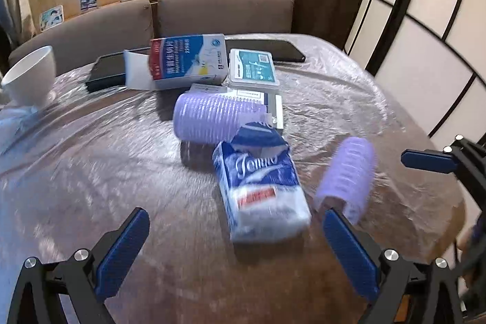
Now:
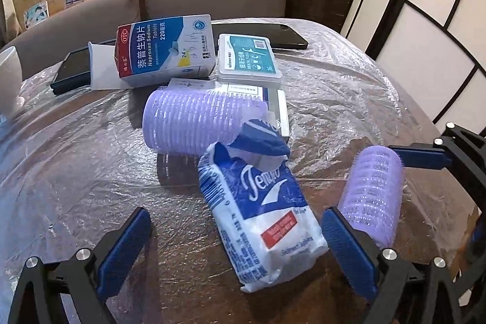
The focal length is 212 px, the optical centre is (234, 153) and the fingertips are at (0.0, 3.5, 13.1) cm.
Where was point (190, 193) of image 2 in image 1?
[206, 169]
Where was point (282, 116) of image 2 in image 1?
[278, 115]
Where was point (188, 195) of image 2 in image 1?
[203, 170]
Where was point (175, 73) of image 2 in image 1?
[195, 79]
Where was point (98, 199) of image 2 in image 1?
[132, 172]
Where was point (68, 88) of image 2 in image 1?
[102, 86]
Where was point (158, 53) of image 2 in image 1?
[183, 63]
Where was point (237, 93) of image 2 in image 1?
[244, 97]
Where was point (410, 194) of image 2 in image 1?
[388, 180]
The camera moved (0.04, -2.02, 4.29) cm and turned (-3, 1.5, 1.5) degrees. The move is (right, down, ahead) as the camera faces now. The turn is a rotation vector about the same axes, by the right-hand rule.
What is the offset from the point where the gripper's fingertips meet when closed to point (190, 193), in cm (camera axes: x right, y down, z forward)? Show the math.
In image 1: (206, 169)
Lens distortion: small
Corrected for the turn = (206, 169) rotated by (3, -1.5, -1.5) degrees = (201, 159)
Disparity in y = 159 - 193 = -34 px
Pixels from centre = 159 - 153 = 6 px
Depth = (focal length · move down - pixels from centre · move ahead) / disparity = (212 · (-2.02) - 6 · 4.29) / (-34) = (-428.24 - 25.74) / (-34) = -453.98 / (-34) = 13.4 cm
Right of the camera = (x - centre x) · depth / focal length = (190 - 234) · 13.4 / 212 = -2.8 cm
Down from the camera = (y - centre y) · depth / focal length = (193 - 153) · 13.4 / 212 = 2.5 cm
Offset = (right, down, depth) - fingertips = (-2.8, 2.5, 13.4) - (0.0, 3.5, 13.1) = (-2.8, -1.0, 0.3) cm
Would the fingertips close on that exact spot? maybe
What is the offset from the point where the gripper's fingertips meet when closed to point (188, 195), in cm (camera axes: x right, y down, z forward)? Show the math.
In image 1: (203, 170)
Lens distortion: small
Corrected for the turn = (203, 170) rotated by (3, -1.5, -1.5) degrees = (198, 160)
Disparity in y = 160 - 195 = -35 px
Pixels from centre = 160 - 153 = 7 px
Depth = (focal length · move down - pixels from centre · move ahead) / disparity = (212 · (-2.02) - 7 · 4.29) / (-35) = (-428.24 - 30.03) / (-35) = -458.27 / (-35) = 13.1 cm
Right of the camera ≈ -3.0 cm
Down from the camera ≈ 2.7 cm
Offset = (right, down, depth) - fingertips = (-3.0, 2.7, 13.1) - (0.0, 3.5, 13.1) = (-3.0, -0.8, 0.0) cm
Would the fingertips close on that exact spot? maybe
